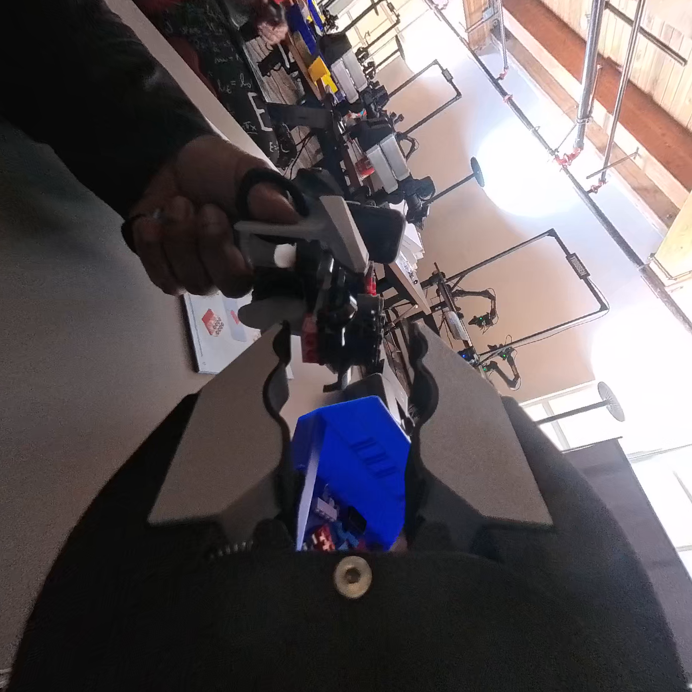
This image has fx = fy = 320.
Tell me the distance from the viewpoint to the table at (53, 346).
0.18 m
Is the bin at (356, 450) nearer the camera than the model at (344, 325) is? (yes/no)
no
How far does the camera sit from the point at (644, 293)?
3.26 m
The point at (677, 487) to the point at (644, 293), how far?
1.88 m
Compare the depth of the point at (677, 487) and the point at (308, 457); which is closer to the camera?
the point at (308, 457)
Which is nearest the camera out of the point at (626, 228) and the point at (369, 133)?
the point at (369, 133)
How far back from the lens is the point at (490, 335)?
3.81 m
